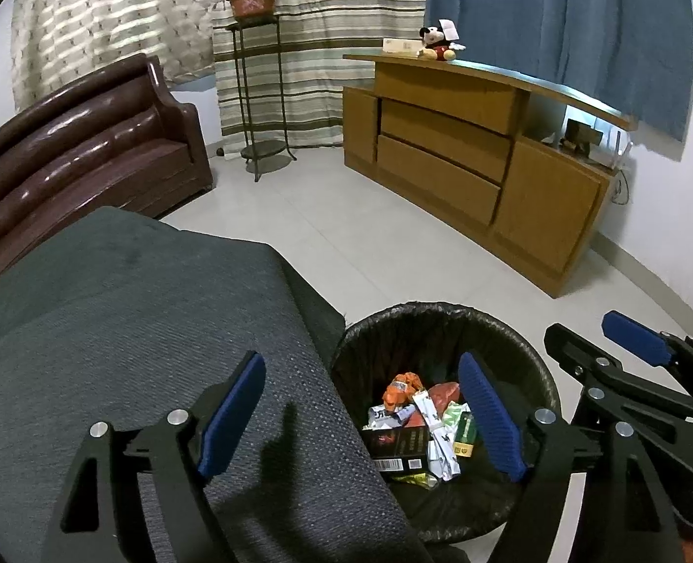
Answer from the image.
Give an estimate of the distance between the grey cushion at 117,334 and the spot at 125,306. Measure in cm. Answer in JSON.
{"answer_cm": 2.6}
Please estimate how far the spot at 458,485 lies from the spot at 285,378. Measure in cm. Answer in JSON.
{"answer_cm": 21.8}
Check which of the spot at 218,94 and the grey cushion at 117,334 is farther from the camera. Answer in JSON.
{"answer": "spot at 218,94"}
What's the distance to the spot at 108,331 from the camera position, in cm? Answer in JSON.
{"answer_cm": 16.6}
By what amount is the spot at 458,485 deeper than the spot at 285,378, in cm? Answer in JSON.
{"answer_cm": 8.4}
